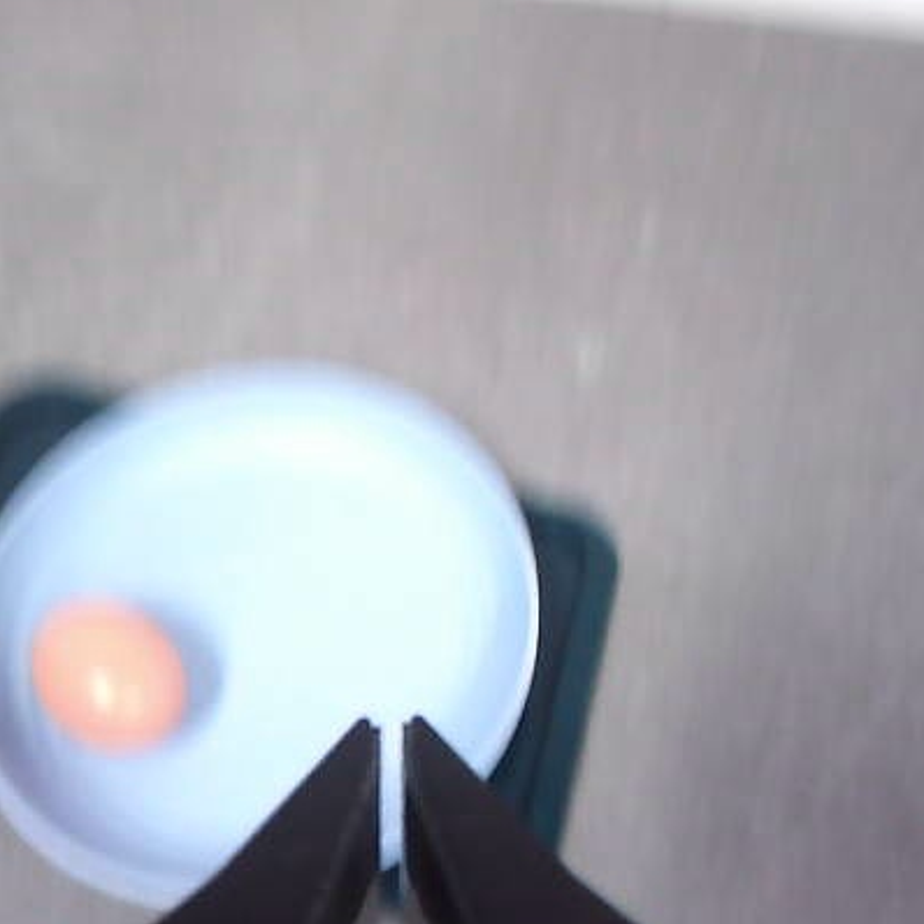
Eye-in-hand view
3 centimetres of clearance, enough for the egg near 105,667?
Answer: No.
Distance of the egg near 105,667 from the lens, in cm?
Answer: 34.0 centimetres.
